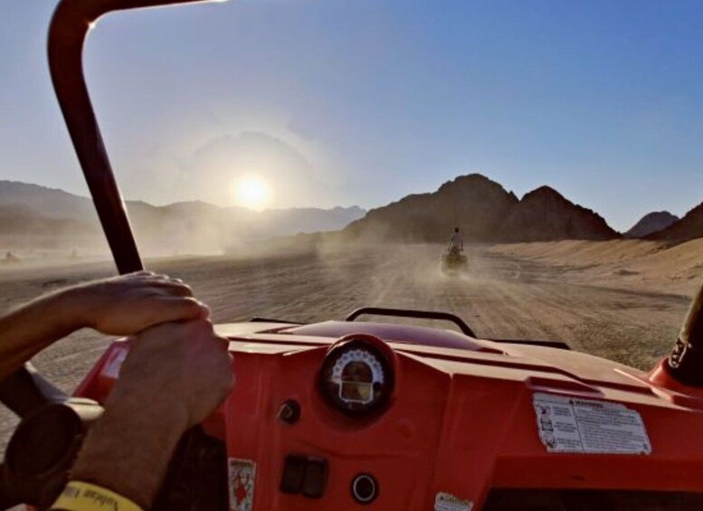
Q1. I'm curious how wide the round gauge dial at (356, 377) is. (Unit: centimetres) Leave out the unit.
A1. 10.6

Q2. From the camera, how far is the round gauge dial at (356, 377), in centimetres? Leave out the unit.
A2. 143.6

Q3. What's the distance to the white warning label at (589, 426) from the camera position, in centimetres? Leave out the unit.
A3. 139.5

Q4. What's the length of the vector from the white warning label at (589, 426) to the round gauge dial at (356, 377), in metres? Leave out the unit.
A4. 0.329

